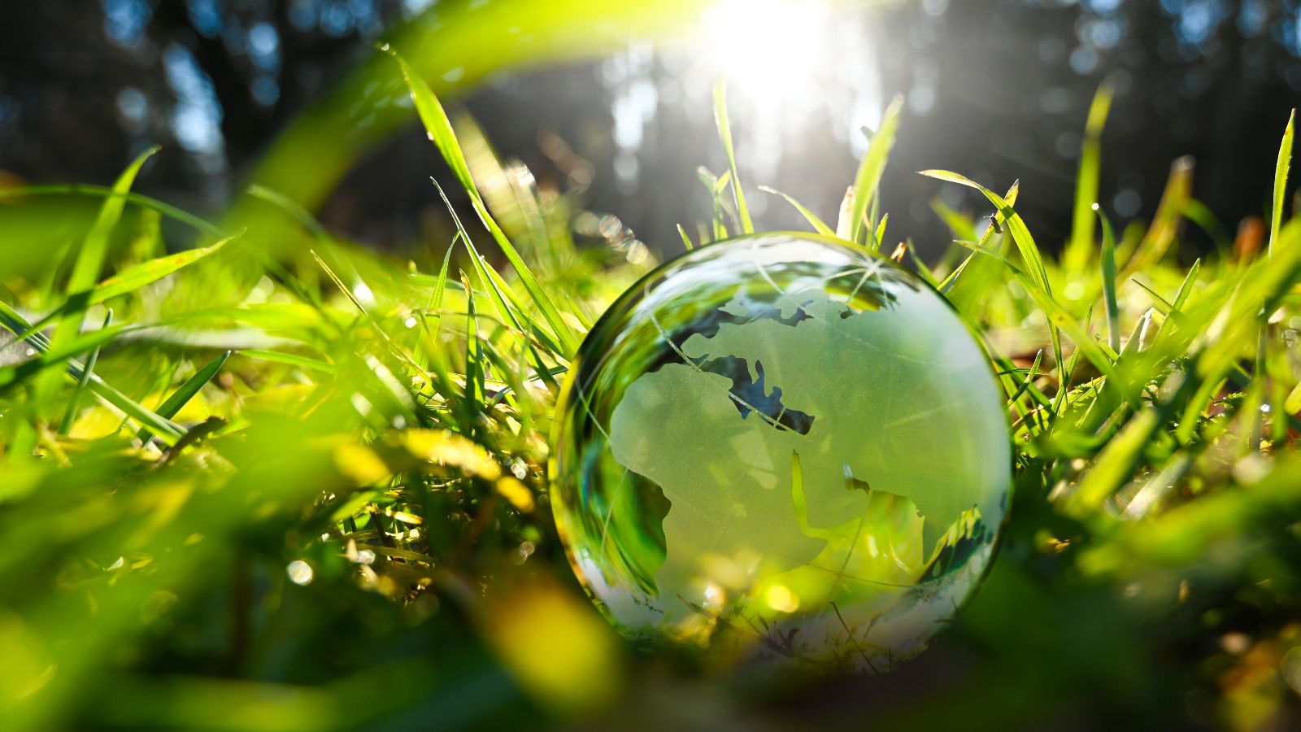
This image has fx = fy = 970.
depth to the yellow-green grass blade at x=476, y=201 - 151 millimetres
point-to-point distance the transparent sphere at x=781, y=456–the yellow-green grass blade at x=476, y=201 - 69 millimetres
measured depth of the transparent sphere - 110 millimetres
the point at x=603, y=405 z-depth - 119 millimetres
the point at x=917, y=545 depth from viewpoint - 107 millimetres
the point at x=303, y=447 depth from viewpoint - 104 millimetres
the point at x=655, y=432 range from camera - 115 millimetres
